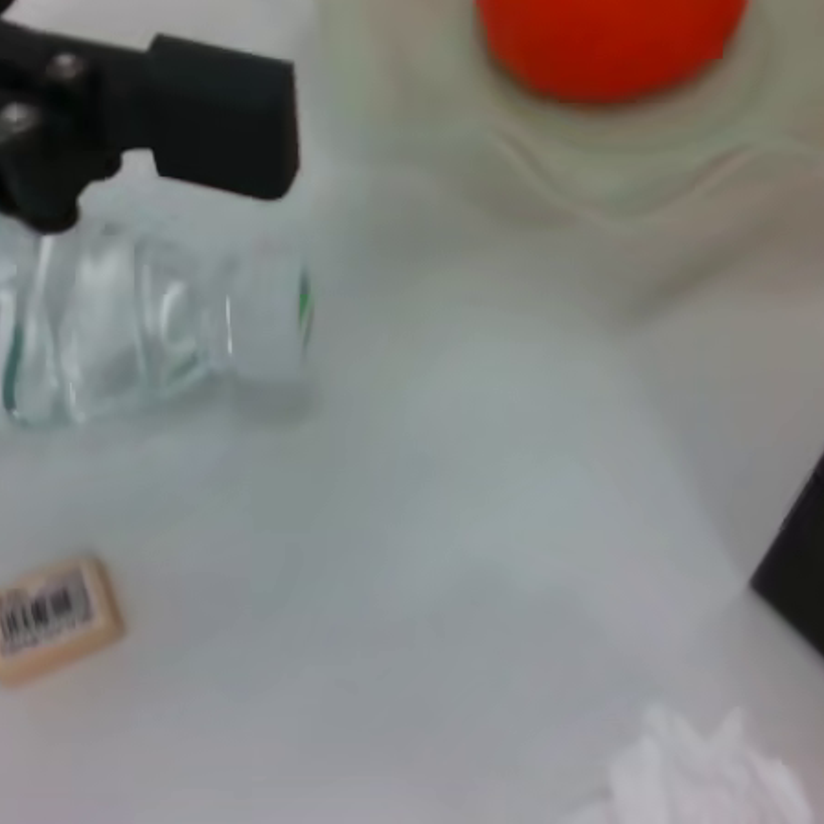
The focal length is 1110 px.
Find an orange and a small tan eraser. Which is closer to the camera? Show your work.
Orange: at (596, 22), depth ≈ 33.3 cm
Small tan eraser: at (57, 617), depth ≈ 28.0 cm
Depths: 28.0 < 33.3
Closer to the camera: small tan eraser
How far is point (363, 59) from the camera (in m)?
0.38
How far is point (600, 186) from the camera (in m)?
0.34
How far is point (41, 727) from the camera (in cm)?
27.9
